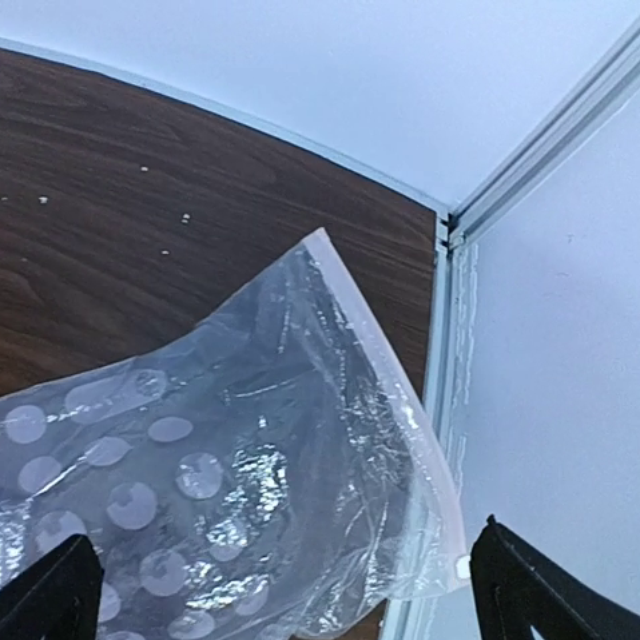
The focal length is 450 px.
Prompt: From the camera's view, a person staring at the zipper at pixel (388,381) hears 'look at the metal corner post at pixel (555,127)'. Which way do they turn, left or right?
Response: right

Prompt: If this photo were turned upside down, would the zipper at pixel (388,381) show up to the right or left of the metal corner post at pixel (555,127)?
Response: right

